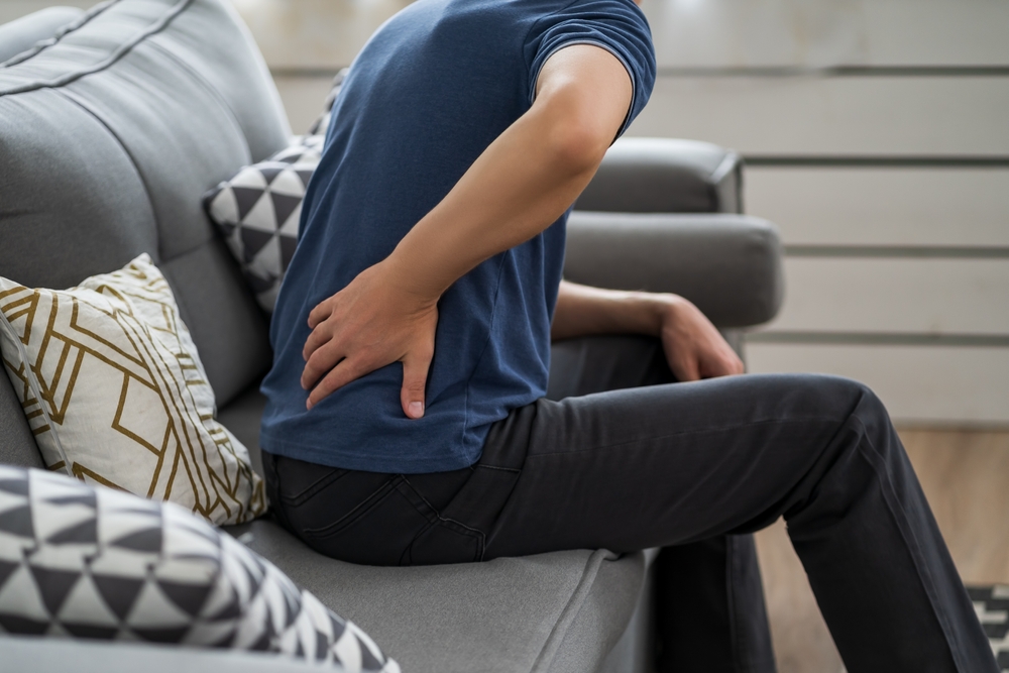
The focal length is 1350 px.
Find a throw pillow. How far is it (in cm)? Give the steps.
Position in the image: (269, 207)
Opposite edges: (245, 277), (344, 68)
Span in the image = sqrt((344 - 245)^2 + (277 - 68)^2) = 231 px
Real span ≈ 32.0 cm
Distance from the camera = focal length * real span / span in the image = 1350 * 32.0 / 231 = 187.0 cm
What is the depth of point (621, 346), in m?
1.795
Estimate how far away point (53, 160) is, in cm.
149.2
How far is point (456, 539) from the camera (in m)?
1.406
